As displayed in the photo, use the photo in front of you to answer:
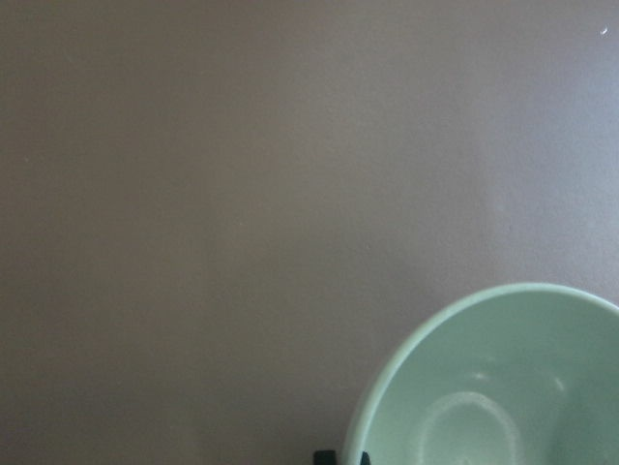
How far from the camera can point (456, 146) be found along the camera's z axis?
26.5cm

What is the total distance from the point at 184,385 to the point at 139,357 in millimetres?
23

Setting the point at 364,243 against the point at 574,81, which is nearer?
the point at 364,243

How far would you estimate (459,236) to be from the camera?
0.250m

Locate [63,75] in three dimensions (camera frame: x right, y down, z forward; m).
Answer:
(-0.120, -0.078, 0.218)

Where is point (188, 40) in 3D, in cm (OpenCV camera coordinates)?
(-6.5, -10.3, 23.8)

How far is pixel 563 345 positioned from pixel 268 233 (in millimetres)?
141

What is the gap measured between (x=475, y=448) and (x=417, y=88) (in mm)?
195

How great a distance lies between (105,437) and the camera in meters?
0.189

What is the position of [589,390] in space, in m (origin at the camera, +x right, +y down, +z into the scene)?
(0.121, 0.067, 0.194)

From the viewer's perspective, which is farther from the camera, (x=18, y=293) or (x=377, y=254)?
(x=377, y=254)

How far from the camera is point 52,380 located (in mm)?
189

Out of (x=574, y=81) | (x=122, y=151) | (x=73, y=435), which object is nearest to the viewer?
(x=73, y=435)

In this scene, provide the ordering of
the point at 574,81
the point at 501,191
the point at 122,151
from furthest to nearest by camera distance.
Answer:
the point at 574,81 → the point at 501,191 → the point at 122,151

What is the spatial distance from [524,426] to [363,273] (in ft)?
0.335

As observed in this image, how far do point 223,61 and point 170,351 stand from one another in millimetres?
151

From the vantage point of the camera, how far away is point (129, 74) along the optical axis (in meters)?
0.226

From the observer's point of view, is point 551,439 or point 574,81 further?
point 574,81

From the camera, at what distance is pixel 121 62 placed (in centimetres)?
22.6

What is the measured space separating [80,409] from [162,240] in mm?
79

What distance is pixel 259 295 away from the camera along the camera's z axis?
8.46 inches

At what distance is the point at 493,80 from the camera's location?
0.285 m

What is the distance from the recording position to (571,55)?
1.015ft
